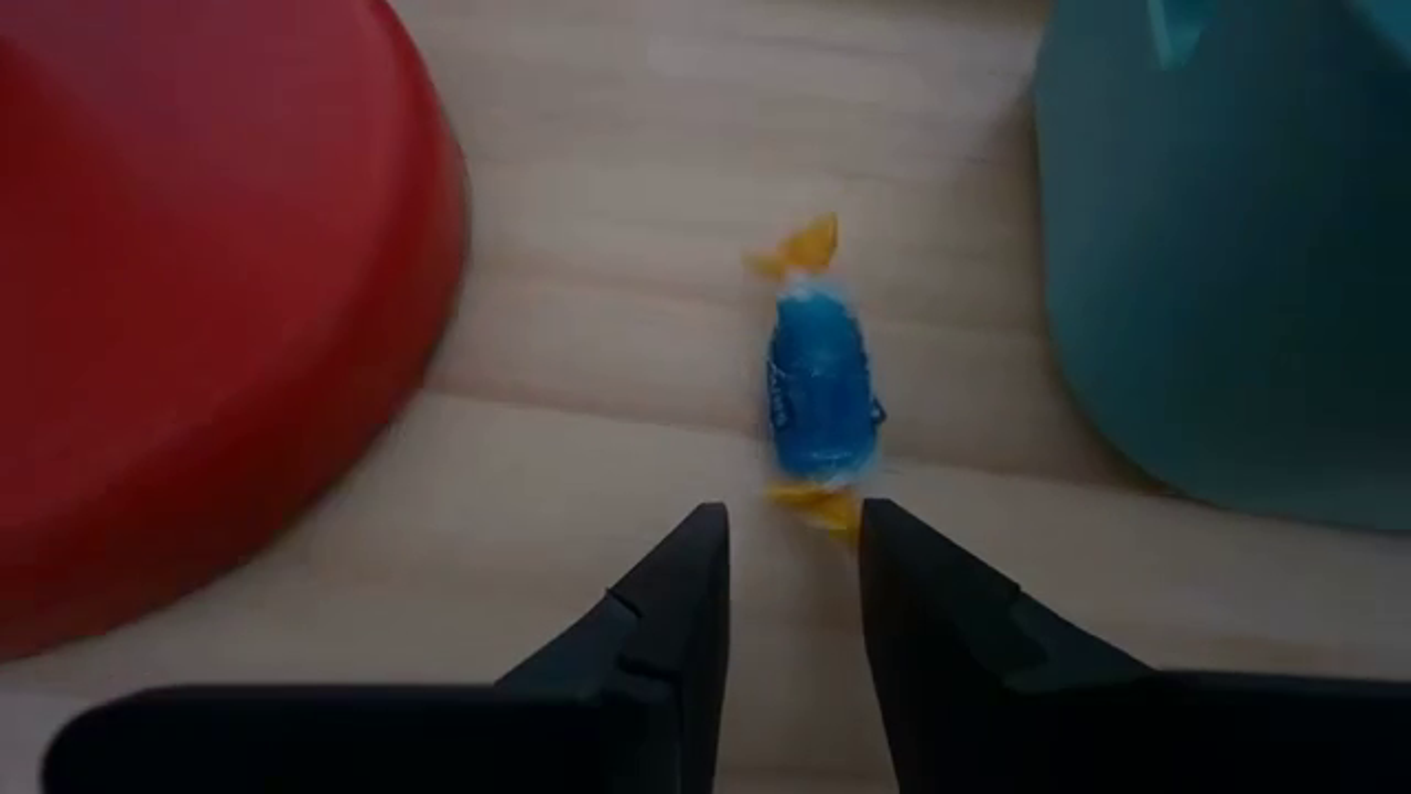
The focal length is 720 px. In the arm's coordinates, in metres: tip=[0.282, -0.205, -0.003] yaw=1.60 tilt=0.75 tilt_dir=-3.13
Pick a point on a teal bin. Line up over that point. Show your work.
Teal bin: at (1235, 243)
Going straight down, the gripper lands at: (773, 539)
Gap right in the picture ≈ 0.053 m
Gap up in the picture ≈ 0.026 m
Picture right, in the arm's axes = (cos(yaw), sin(yaw)) = (cos(1.60), sin(1.60)) = (-0.029, 1.000)
Picture up, in the arm's axes = (-sin(yaw), cos(yaw)) = (-1.000, -0.029)
Move = gap right × picture right + gap up × picture up = 0.053 × (-0.029, 1.000) + 0.026 × (-1.000, -0.029) = (-0.028, 0.052) m
New position = tip + move = (0.282, -0.205) + (-0.028, 0.052) = (0.254, -0.153) m
Length of the move = √((-0.028)² + 0.052²) = 0.059 m
Lined up already (within 0.02 m)? 0.059 ≥ 0.02, so no
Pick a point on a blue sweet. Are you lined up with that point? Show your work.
Blue sweet: at (823, 402)
Going straight down, the gripper lands at: (773, 539)
Gap right in the picture ≈ 0.009 m
Gap up in the picture ≈ 0.022 m
Picture right, in the arm's axes = (cos(yaw), sin(yaw)) = (cos(1.60), sin(1.60)) = (-0.029, 1.000)
Picture up, in the arm's axes = (-sin(yaw), cos(yaw)) = (-1.000, -0.029)
Move = gap right × picture right + gap up × picture up = 0.009 × (-0.029, 1.000) + 0.022 × (-1.000, -0.029) = (-0.022, 0.008) m
New position = tip + move = (0.282, -0.205) + (-0.022, 0.008) = (0.260, -0.197) m
Length of the move = √((-0.022)² + 0.008²) = 0.023 m
Lined up (within 0.02 m)? 0.023 ≥ 0.02, so no
